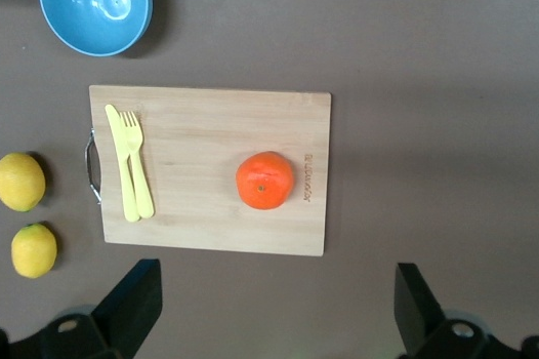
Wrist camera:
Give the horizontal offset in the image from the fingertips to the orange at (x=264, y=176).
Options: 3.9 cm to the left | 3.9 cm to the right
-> 3.9 cm to the left
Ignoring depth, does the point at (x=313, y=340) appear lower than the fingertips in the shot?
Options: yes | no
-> yes
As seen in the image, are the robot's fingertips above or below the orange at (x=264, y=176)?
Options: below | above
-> below
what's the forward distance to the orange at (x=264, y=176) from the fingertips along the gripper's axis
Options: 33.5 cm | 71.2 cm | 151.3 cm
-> 33.5 cm
